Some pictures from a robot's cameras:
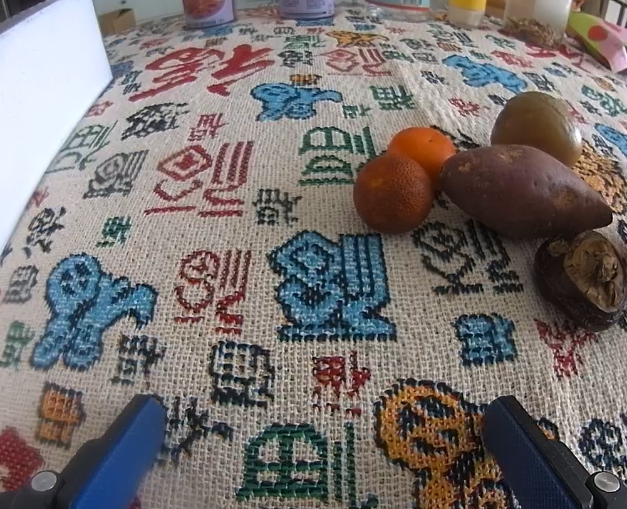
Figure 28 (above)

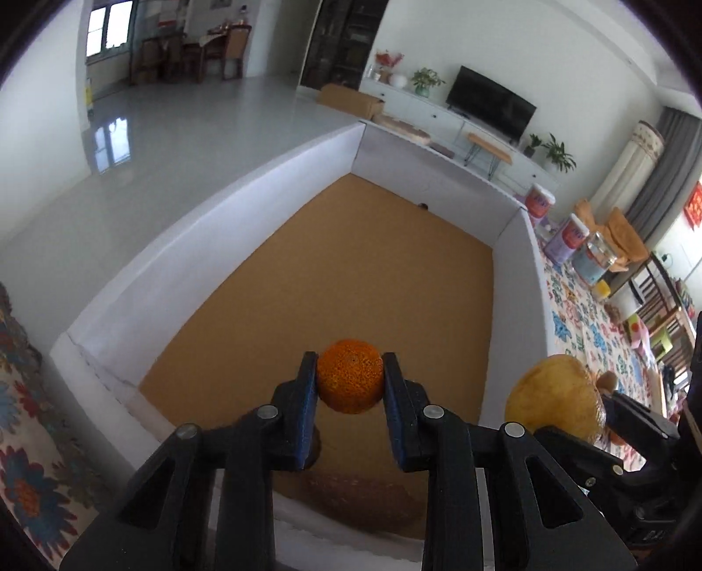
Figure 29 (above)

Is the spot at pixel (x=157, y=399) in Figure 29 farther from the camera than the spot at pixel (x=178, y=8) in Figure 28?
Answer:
no
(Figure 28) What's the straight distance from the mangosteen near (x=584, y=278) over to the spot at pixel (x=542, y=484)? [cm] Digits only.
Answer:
7.8
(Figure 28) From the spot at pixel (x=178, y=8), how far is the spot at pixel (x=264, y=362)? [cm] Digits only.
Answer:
293.2
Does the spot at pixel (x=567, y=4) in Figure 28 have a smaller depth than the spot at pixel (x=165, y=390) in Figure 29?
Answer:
no
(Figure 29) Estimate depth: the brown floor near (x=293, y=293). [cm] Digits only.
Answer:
26.9
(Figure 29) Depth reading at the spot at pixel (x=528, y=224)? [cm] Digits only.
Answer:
32.7
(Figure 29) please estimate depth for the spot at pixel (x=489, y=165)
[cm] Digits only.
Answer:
226.3
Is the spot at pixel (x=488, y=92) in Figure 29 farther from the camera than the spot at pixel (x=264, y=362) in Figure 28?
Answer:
yes
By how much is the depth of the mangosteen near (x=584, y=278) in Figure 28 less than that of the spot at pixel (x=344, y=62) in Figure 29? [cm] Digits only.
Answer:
213.1
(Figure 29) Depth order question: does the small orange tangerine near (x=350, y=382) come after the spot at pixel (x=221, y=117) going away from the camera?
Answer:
no
